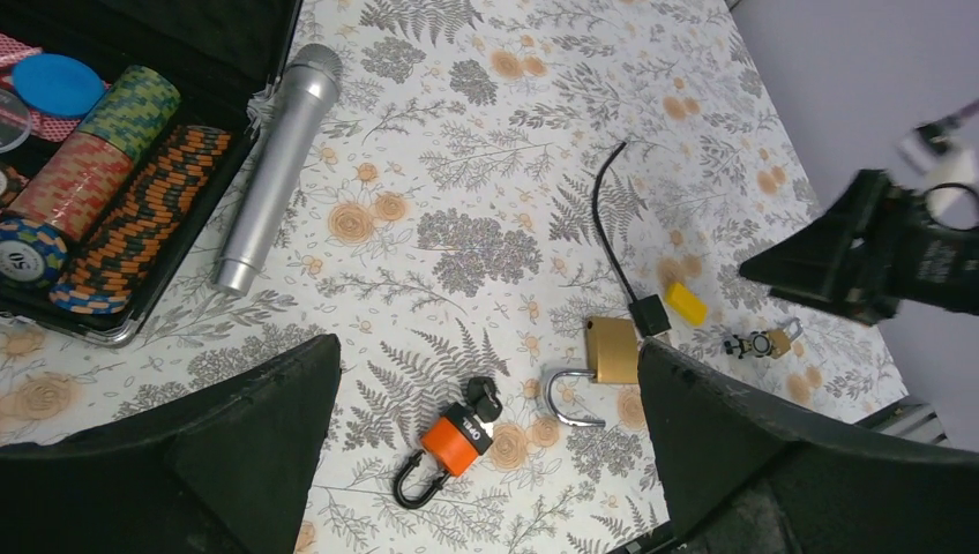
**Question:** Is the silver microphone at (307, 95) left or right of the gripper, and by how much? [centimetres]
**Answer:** 15.5 cm left.

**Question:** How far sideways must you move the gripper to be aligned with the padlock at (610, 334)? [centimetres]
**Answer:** 11.9 cm right.

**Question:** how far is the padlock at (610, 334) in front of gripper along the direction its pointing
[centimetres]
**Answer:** Approximately 19.6 cm.

